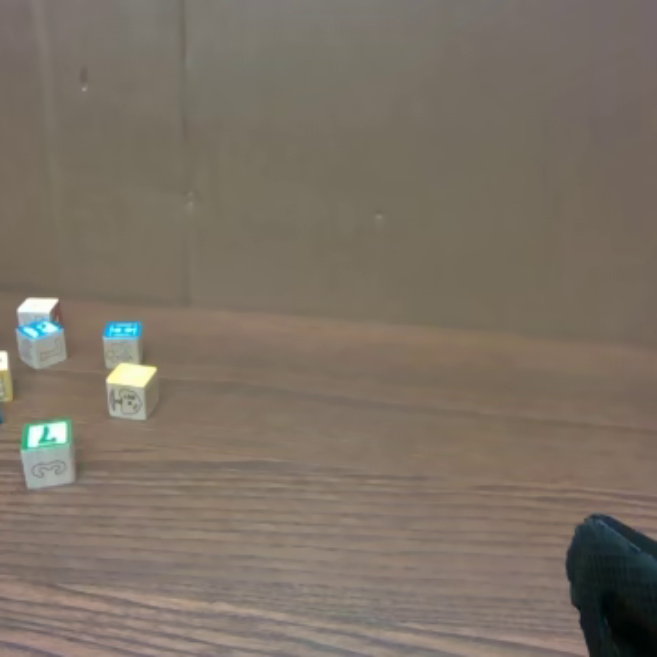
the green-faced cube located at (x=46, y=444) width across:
31 millimeters.
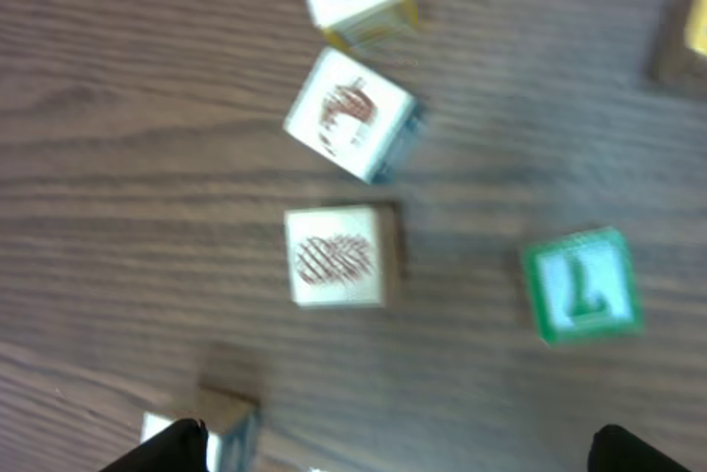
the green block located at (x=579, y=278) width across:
29 millimeters.
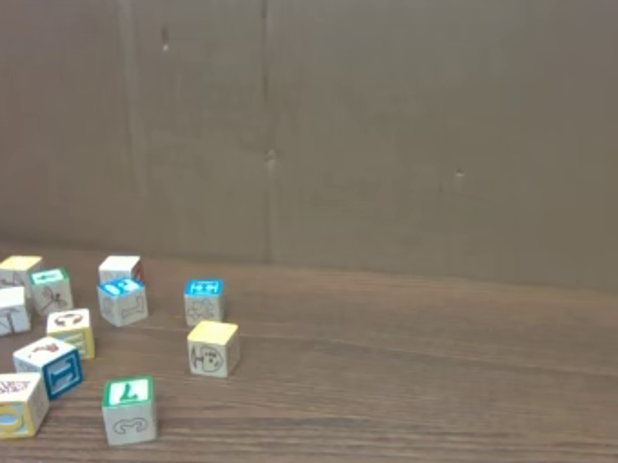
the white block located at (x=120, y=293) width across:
37 millimeters.
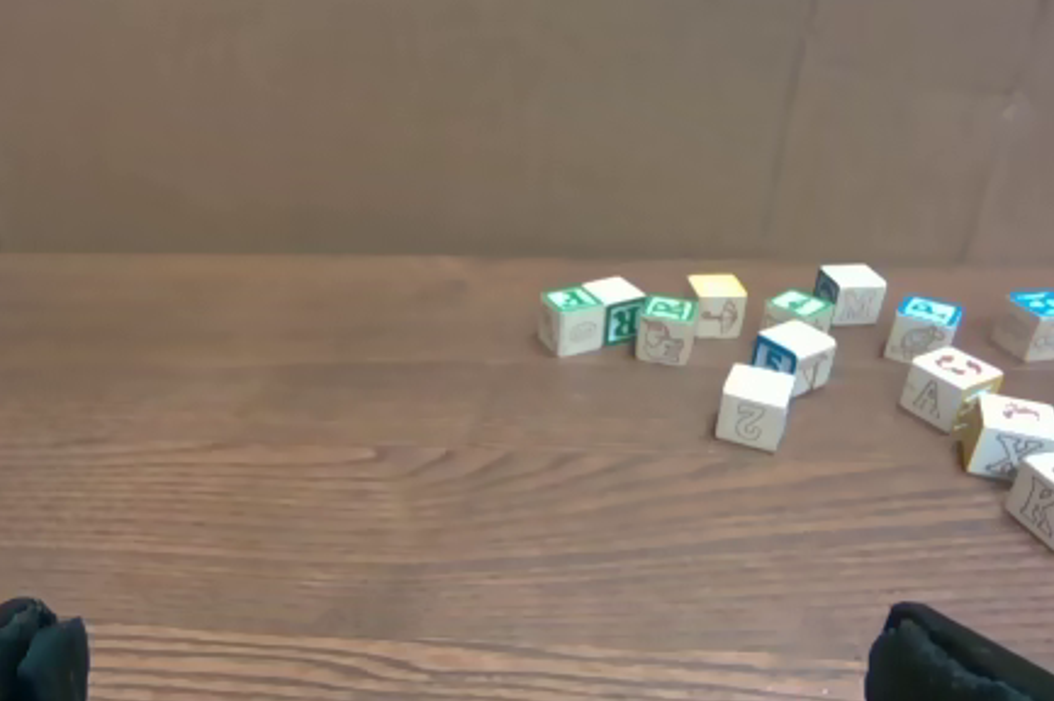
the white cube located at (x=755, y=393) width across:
30 millimeters.
